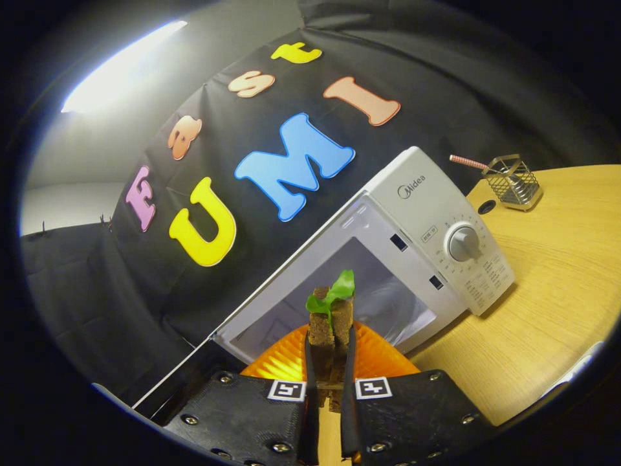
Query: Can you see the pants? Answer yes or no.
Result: No.
Query: Where in the image can you see the grey dial? Not visible? Then just say "None".
Result: 464,244
Query: Find the white microwave and give the pixel. Not visible? Then just say "None".
Result: 428,200
